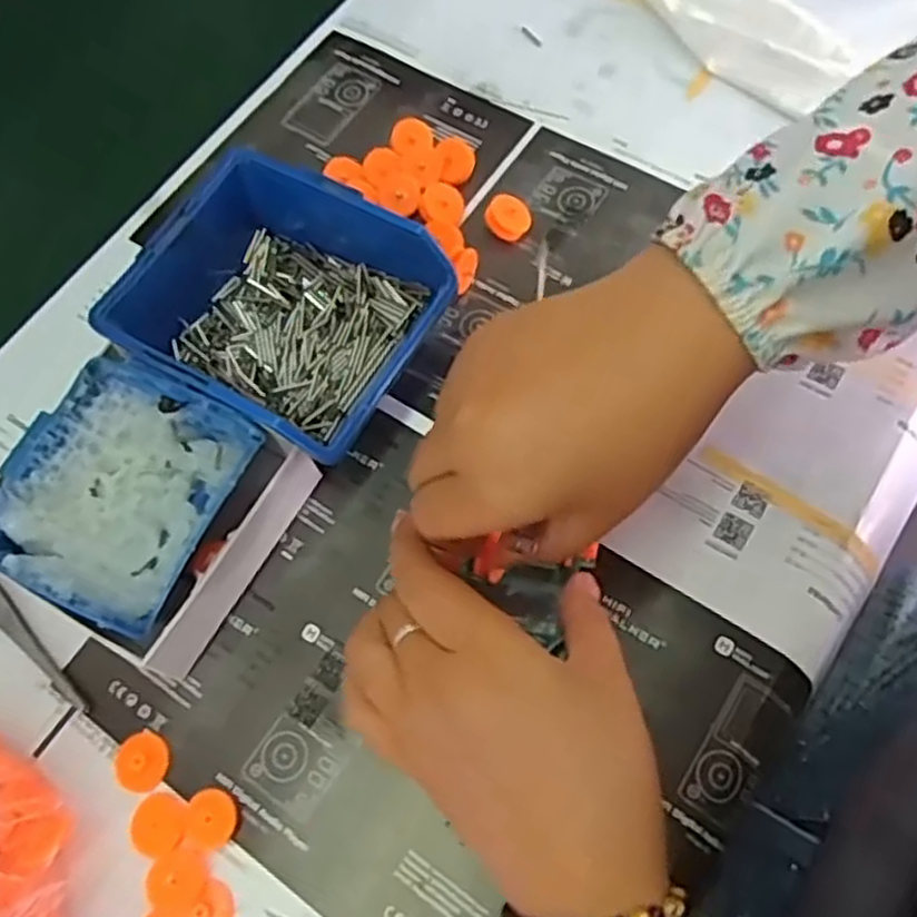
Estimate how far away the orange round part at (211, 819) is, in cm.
31.7
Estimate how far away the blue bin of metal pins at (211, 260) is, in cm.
37.3
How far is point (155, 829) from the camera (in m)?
0.314
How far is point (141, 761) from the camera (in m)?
0.326
